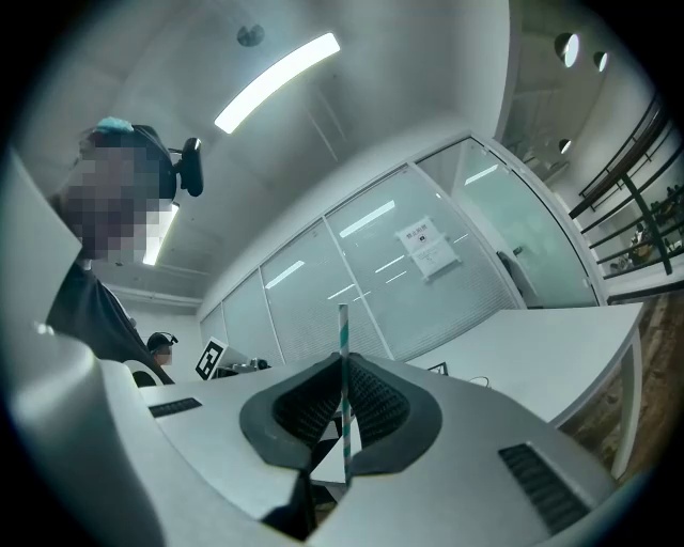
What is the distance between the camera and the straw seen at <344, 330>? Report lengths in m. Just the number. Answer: 0.10
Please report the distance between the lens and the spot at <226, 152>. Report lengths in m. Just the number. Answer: 1.51
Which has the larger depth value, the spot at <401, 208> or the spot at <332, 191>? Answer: spot at <332, 191>
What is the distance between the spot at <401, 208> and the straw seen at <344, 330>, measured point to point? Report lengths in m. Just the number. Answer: 1.54
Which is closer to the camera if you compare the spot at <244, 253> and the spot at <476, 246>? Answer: spot at <476, 246>
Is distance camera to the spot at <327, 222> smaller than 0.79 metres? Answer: no
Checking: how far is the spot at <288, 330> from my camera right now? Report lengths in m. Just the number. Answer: 1.62
